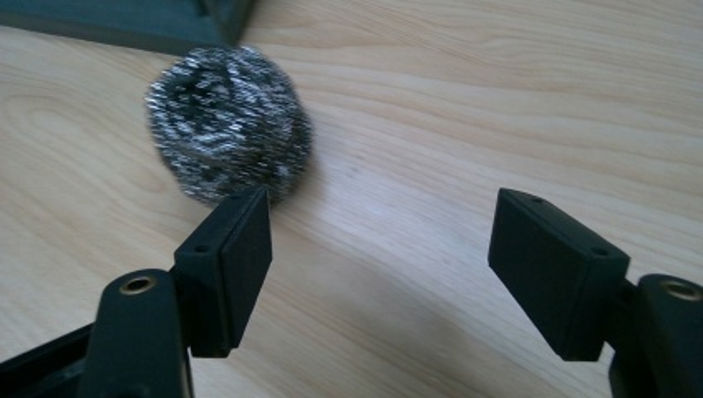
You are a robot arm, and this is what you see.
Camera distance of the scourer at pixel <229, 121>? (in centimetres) ~11.9 cm
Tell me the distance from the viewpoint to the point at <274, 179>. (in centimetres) ~13.5 cm
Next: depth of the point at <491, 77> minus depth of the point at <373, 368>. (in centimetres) ~6.0 cm
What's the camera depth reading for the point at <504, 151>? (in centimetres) ~16.1 cm
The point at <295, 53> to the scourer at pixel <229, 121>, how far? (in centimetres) ~10.0 cm
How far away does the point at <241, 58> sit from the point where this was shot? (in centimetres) ~13.1 cm
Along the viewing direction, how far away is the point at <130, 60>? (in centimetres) ~20.9 cm
